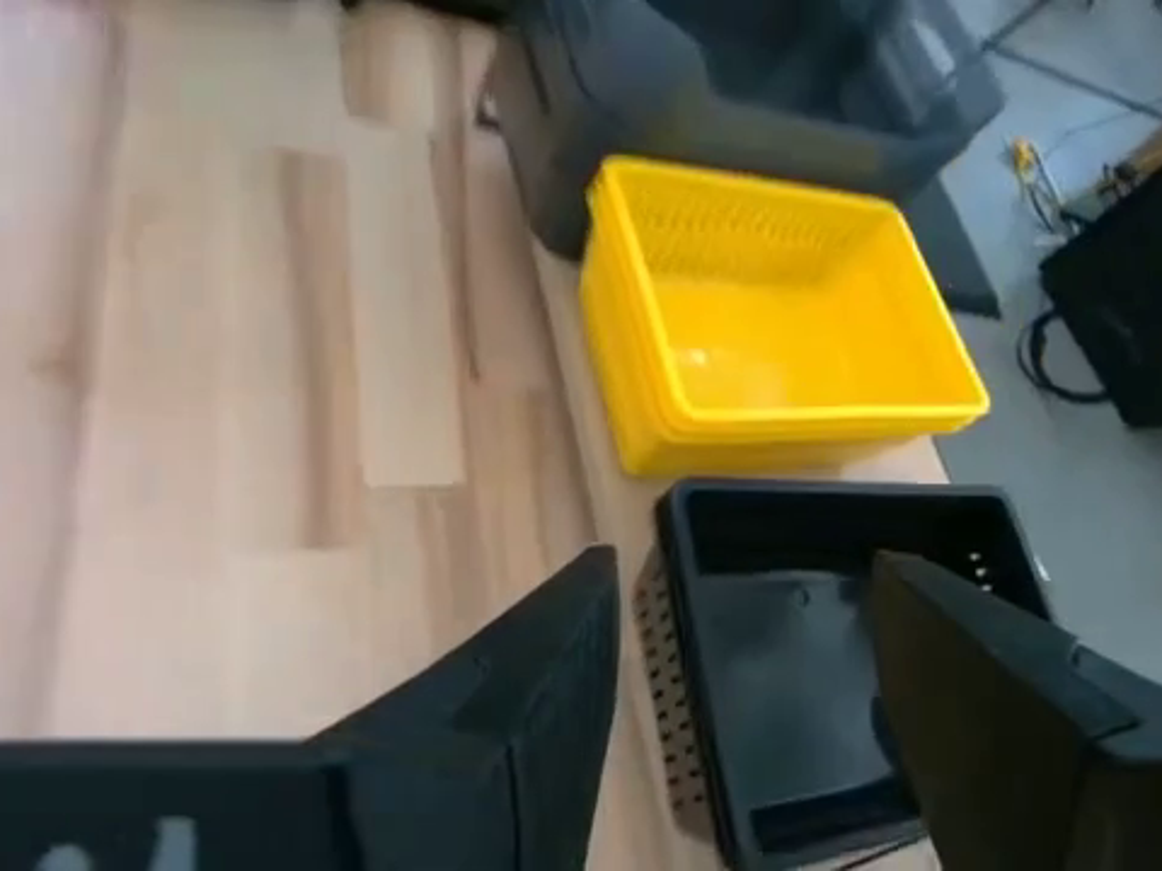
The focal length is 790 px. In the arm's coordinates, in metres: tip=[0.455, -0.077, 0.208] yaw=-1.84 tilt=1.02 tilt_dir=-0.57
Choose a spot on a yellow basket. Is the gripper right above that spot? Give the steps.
Yellow basket: at (778, 349)
Going straight down, the gripper lands at: (439, 802)
Error right in the picture ≈ 0.125 m
Error up in the picture ≈ 0.216 m
Picture right, in the arm's axes = (cos(yaw), sin(yaw)) = (cos(-1.84), sin(-1.84)) = (-0.266, -0.964)
Picture up, in the arm's axes = (-sin(yaw), cos(yaw)) = (0.964, -0.266)
Move = error right × picture right + error up × picture up = 0.125 × (-0.266, -0.964) + 0.216 × (0.964, -0.266) = (0.175, -0.178) m
New position = tip + move = (0.455, -0.077) + (0.175, -0.178) = (0.630, -0.255) m
Length of the move = √(0.175² + (-0.178)²) = 0.250 m
Lined up (within 0.02 m)? 0.250 ≥ 0.02, so no
